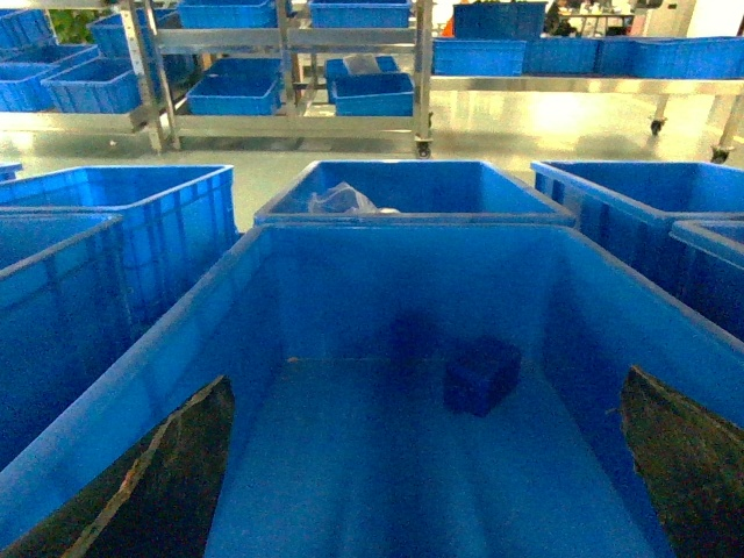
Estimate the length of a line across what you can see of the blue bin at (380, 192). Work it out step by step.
Real size: about 34.1 cm
Edge pixels: (280, 192), (538, 192)
Size in pixels = 538 - 280 = 258 px
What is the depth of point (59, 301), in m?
0.41
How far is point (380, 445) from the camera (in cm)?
40.9
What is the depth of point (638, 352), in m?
0.33
